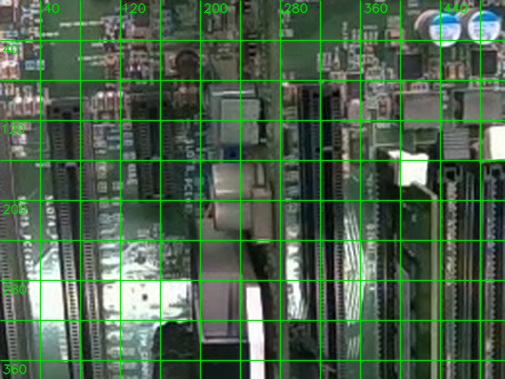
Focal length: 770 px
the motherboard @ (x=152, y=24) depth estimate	18.2 centimeters
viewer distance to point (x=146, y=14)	18.1 centimeters
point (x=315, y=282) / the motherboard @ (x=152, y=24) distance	7.6 centimeters
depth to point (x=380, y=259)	20.2 centimeters
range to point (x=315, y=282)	19.7 centimeters
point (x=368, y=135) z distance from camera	19.5 centimeters
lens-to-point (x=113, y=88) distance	18.5 centimeters
